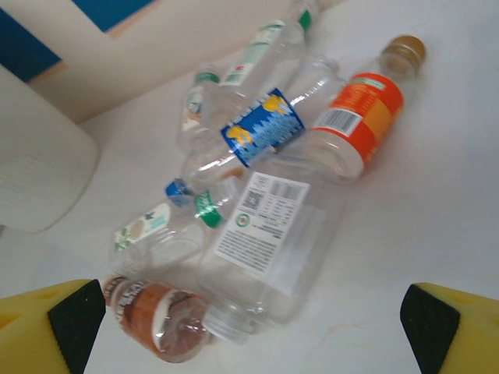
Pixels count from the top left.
<question>Pushing a blind up over this picture from the bottom, which disappears first: the brown-labelled bottle @ (160, 319) or the blue-labelled bottle @ (261, 128)?</question>
<answer>the brown-labelled bottle</answer>
<question>Would a small pan to the left move the brown-labelled bottle @ (160, 319) closer to the edge of the picture?</question>
<answer>no</answer>
<question>In image terms, which way, left or right, should the gripper shift to go from the blue-labelled bottle @ (261, 128) over to the brown-labelled bottle @ (160, 319)?</question>
<answer>left</answer>
